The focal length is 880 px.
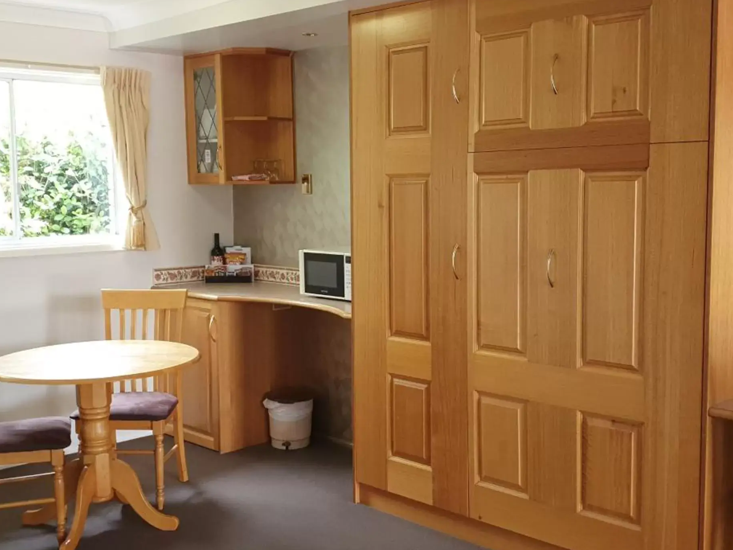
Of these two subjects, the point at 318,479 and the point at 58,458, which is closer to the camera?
the point at 58,458

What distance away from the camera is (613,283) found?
3157 mm

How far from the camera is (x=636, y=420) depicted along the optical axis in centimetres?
313

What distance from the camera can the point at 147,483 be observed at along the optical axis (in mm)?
4510

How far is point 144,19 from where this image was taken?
4.96 meters

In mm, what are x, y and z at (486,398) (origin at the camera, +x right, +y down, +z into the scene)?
(493, 508, 3618)

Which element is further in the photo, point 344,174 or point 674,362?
point 344,174

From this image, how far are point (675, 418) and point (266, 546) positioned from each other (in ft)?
5.81

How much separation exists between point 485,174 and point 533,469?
1184 mm

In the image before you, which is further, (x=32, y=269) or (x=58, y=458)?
(x=32, y=269)

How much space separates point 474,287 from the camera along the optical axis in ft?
11.9

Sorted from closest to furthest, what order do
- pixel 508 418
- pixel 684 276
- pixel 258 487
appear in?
pixel 684 276 < pixel 508 418 < pixel 258 487

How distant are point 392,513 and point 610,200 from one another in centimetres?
183

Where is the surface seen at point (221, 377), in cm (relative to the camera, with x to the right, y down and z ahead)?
(-81, 57, 495)

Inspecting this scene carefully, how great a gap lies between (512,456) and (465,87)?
1.50 meters

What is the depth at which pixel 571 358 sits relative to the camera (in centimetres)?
329

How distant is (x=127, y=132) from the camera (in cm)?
520

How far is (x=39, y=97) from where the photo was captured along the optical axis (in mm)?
5028

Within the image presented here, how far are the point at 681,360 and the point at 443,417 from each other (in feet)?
3.73

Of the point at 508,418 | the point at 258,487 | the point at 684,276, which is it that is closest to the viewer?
the point at 684,276

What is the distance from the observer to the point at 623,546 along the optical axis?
3196 mm

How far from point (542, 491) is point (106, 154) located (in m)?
3.32

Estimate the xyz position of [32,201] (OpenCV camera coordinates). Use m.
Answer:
(-1.89, -0.41, 5.06)
